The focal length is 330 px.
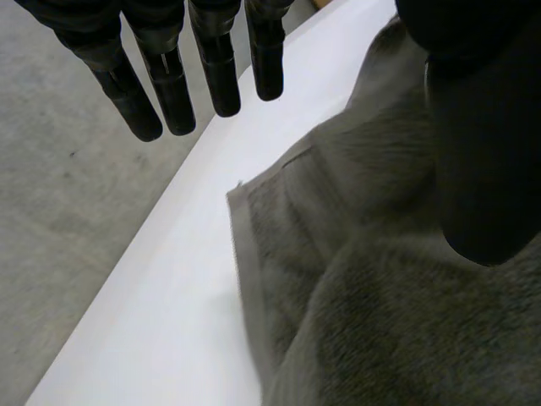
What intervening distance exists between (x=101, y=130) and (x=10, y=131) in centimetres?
13.6

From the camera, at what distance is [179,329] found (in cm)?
34.0

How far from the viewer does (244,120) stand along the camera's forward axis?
611 mm

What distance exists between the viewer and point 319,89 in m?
0.46

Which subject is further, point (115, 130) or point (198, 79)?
point (198, 79)

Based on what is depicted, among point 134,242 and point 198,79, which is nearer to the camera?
point 134,242

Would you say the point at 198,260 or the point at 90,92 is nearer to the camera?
the point at 198,260

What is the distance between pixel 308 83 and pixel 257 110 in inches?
5.00

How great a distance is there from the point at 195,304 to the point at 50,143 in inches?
15.98

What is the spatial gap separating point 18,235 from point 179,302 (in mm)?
306

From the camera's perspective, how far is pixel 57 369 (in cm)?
46.6

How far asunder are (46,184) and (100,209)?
8.9 centimetres

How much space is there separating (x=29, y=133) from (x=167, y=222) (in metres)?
0.26

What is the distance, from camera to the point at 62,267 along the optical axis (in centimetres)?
52.1

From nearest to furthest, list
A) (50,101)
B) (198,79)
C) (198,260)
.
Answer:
(198,260), (50,101), (198,79)

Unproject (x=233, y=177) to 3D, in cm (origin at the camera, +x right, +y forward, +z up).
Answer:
(-5.3, 47.3, 4.1)

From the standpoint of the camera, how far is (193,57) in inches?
31.41

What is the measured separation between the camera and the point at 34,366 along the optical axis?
47.2 cm

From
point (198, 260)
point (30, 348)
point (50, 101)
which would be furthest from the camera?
point (50, 101)

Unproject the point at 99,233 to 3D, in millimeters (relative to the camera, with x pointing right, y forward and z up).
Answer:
(-297, 570, -47)

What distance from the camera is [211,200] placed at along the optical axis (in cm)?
47.7

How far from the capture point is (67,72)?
0.59 m

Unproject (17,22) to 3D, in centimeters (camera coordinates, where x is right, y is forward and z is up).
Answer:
(-42.5, 55.2, 30.7)
